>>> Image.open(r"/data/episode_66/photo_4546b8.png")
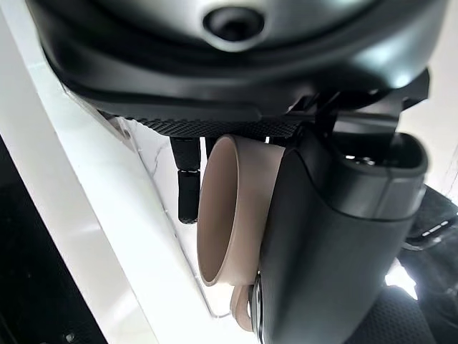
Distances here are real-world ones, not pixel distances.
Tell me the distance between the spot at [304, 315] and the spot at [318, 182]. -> 0.046 metres
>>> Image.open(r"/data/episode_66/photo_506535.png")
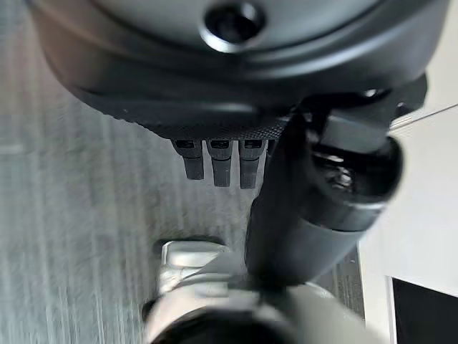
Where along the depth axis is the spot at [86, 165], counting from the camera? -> 0.537 metres
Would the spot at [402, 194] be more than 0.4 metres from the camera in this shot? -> Yes
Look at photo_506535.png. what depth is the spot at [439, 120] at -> 0.450 metres
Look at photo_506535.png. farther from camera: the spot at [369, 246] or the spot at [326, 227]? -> The spot at [369, 246]
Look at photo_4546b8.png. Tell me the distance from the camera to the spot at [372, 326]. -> 0.084 metres
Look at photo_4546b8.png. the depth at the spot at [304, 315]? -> 0.071 metres
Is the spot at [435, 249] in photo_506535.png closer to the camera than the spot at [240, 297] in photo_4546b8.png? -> No
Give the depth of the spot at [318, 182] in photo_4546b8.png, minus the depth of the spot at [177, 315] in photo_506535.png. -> -0.030 metres
